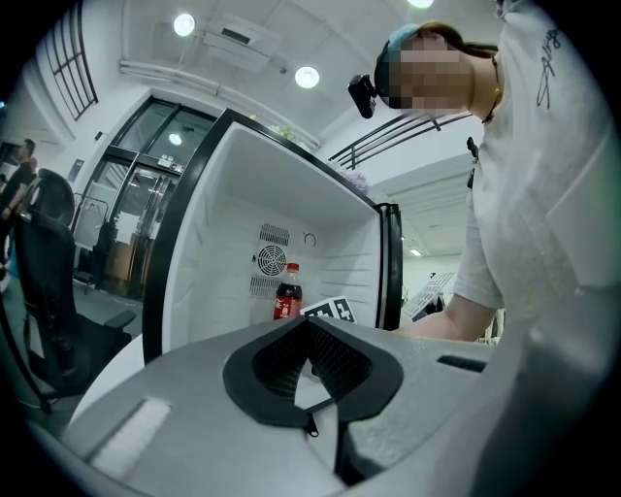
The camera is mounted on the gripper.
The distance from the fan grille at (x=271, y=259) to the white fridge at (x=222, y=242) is 13.2cm.
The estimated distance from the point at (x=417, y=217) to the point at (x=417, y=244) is 168.6cm.
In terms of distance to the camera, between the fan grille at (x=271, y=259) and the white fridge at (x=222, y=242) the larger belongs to the fan grille.
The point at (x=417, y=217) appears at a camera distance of 282.6cm.
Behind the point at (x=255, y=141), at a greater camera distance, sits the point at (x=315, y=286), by 29.3cm.
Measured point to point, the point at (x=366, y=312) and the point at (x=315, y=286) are 19.6cm apart.
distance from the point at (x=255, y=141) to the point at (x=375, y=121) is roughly 326.7cm
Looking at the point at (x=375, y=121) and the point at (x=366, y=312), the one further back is the point at (x=375, y=121).
